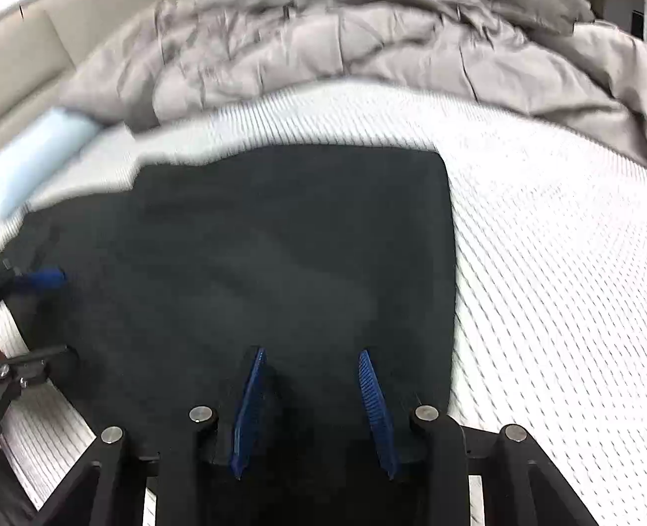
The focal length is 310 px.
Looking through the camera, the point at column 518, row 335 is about 0.155 meters away.
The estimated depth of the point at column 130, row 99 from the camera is 0.579 meters.
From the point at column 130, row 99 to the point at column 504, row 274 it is 0.822 meters.
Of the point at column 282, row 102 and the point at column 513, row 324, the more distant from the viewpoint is the point at column 282, row 102.
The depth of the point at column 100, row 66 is 0.577 meters.
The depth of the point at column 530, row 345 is 0.150 meters.
